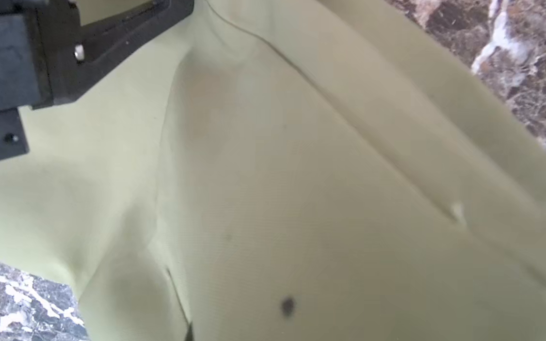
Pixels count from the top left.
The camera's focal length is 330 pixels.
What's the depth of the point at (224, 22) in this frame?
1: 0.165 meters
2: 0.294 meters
1
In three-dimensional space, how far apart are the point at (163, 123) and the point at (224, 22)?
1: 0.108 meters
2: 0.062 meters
2
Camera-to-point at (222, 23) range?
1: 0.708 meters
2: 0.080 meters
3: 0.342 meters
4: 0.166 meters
4
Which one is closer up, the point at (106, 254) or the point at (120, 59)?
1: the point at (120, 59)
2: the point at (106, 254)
1
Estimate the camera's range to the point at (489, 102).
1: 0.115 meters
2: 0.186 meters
2
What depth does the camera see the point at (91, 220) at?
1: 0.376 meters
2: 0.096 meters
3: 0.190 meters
3
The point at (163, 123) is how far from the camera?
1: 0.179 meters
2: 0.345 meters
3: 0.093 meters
1
